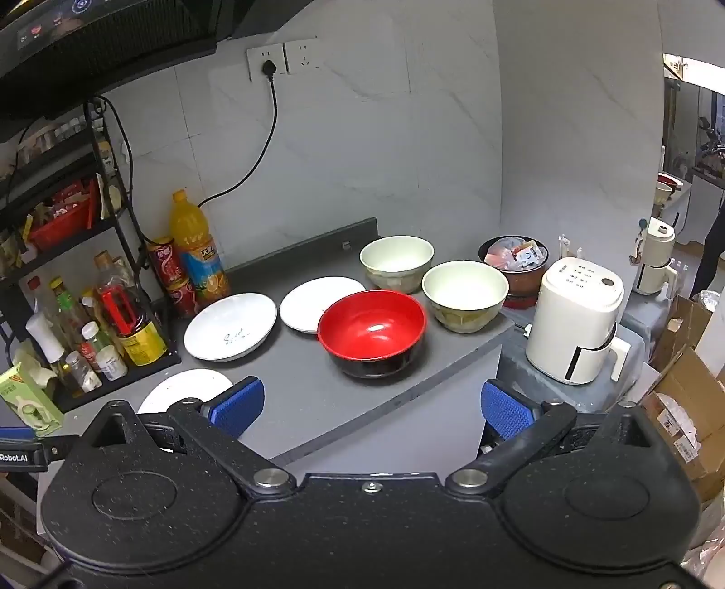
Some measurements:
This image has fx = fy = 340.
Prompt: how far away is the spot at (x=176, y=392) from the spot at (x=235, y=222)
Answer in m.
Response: 0.407 m

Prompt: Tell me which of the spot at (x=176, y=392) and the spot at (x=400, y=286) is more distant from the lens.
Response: The spot at (x=400, y=286)

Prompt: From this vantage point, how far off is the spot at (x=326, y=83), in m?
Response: 0.661 m

